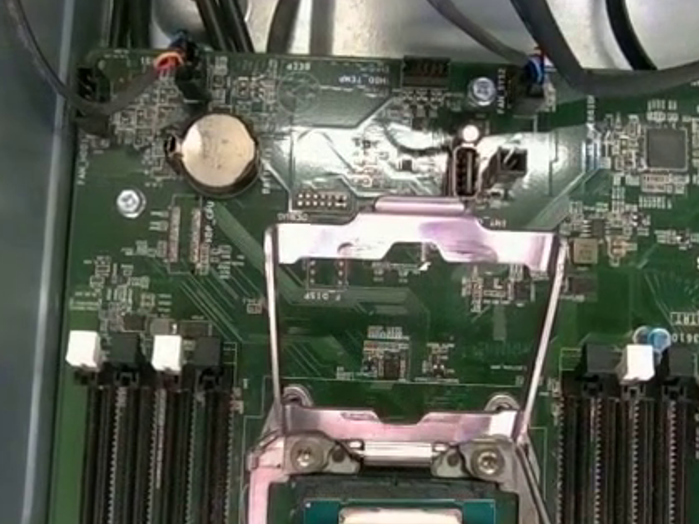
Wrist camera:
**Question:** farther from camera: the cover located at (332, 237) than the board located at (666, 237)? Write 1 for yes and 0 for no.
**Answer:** 0

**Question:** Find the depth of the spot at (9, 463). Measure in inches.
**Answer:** The camera is 6.1 inches from the spot at (9, 463).

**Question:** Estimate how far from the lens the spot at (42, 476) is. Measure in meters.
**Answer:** I'd estimate 0.167 meters.

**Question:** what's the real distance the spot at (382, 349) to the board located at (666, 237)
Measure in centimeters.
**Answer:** My estimate is 8.4 centimeters.

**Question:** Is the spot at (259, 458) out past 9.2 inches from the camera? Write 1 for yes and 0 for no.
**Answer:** 0

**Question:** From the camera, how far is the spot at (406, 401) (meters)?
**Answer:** The camera is 0.173 meters from the spot at (406, 401).

